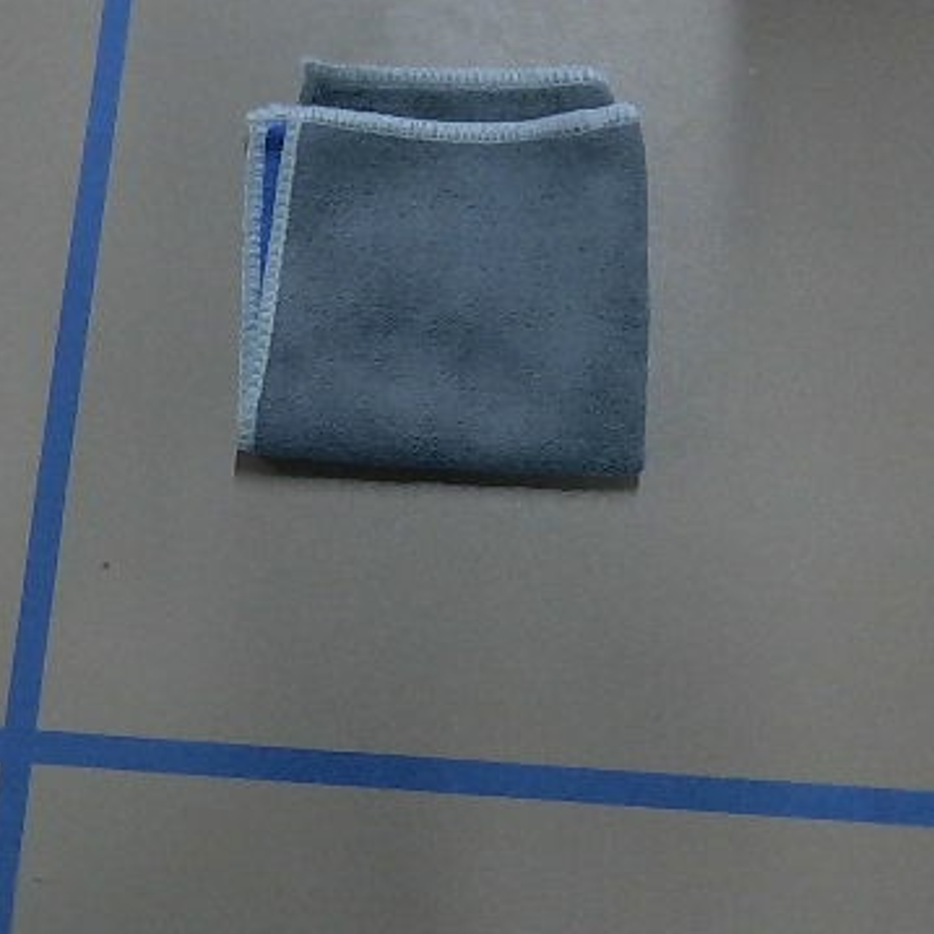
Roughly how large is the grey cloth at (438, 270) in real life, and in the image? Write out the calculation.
Physical span ≈ 12.8 cm
Edges: (245, 267), (646, 275)
Apparent span = √((646 − 245)² + (275 − 267)²) = 401 px
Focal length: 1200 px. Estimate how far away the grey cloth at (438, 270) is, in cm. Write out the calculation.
Distance from the camera = focal length × physical span ÷ apparent span = 1200 × 12.8 ÷ 401 = 38.3 cm
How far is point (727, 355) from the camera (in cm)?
38.1
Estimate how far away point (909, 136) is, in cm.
39.4
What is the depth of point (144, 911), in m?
0.35
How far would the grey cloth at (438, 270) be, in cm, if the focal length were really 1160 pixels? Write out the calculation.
Distance from the camera = focal length × physical span ÷ apparent span = 1160 × 12.8 ÷ 401 = 37.0 cm
